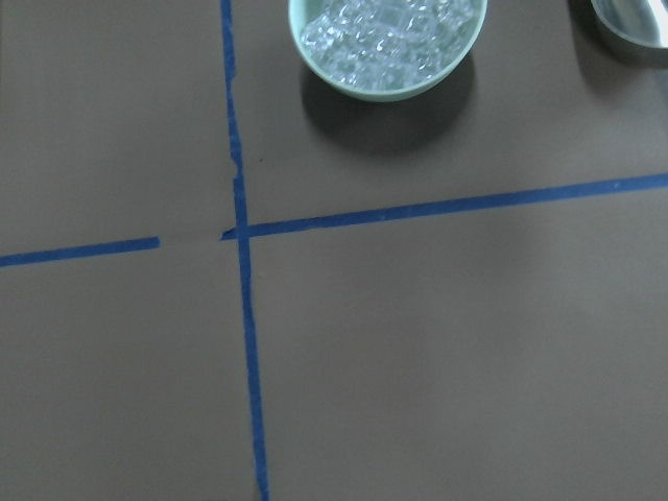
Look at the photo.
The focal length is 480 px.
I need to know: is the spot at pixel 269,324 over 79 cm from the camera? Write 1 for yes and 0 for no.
0
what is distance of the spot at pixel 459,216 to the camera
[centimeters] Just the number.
36.3
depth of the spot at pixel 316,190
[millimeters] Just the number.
382
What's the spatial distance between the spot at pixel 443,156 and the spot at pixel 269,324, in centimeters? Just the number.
18.7
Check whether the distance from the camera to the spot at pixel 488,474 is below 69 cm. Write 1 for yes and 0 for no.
1
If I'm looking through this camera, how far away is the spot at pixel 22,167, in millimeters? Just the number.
424
